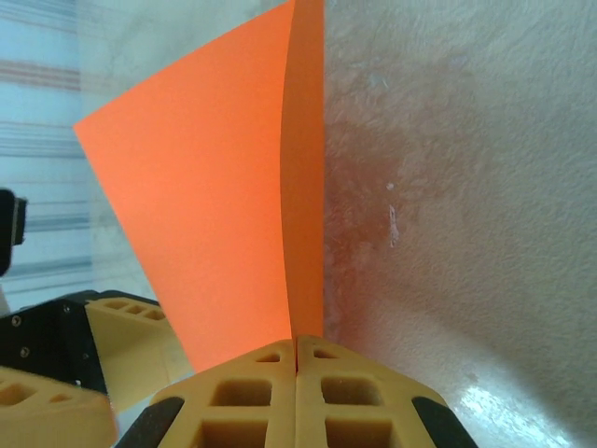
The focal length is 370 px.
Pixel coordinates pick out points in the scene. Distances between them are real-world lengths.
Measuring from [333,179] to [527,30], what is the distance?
68mm

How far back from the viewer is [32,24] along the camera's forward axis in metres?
0.52

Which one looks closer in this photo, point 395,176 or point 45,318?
point 395,176

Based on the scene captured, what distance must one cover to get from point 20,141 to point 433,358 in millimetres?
636

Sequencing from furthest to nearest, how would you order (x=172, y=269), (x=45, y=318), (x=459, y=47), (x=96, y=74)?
(x=96, y=74)
(x=45, y=318)
(x=172, y=269)
(x=459, y=47)

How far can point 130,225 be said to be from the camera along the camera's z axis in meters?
0.11

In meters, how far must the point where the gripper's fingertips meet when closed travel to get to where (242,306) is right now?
0.03

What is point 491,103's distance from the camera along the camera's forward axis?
0.281ft

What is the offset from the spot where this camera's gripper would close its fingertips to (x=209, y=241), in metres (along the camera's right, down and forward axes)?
(-0.026, -0.028, 0.015)

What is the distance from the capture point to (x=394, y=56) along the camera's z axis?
106 mm

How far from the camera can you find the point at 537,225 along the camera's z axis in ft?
0.26

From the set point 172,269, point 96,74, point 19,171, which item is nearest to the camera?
point 172,269

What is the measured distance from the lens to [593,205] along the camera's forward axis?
72 millimetres

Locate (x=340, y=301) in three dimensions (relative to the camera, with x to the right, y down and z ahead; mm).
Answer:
(16, 28, 132)

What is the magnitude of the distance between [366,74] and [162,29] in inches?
7.78

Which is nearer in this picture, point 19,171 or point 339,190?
point 339,190

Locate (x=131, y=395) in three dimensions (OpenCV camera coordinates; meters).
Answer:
(-0.081, 0.085, 0.179)

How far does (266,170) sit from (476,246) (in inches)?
2.28

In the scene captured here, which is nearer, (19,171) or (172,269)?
(172,269)

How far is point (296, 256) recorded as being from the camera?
110 mm

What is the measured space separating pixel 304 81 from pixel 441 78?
3.6 centimetres

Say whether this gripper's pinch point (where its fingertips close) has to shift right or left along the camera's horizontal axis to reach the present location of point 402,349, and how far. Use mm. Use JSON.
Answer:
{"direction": "right", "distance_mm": 32}

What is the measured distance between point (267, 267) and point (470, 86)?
0.233ft

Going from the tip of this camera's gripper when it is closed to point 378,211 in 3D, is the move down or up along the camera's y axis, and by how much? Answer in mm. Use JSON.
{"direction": "up", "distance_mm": 37}

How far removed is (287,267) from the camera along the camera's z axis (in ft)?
0.35

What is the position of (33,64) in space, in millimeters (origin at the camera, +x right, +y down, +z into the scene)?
(-380, -227, 526)

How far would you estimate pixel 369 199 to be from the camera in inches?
4.63
